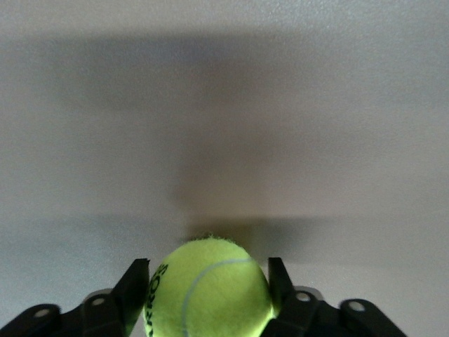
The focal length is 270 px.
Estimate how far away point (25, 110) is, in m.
0.135
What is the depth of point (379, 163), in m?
0.133
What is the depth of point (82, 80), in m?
0.126
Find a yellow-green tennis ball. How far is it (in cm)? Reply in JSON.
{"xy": [208, 291], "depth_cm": 11.8}
